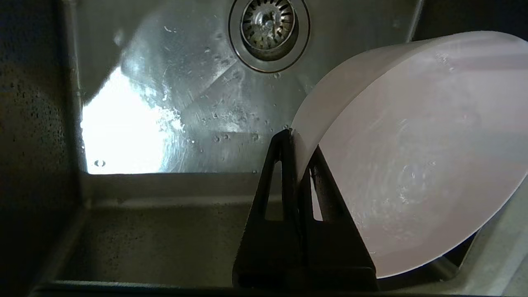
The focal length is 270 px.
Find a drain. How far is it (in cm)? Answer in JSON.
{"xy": [268, 22], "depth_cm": 37.2}
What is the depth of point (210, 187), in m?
0.431
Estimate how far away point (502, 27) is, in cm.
32.5
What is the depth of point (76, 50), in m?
0.309
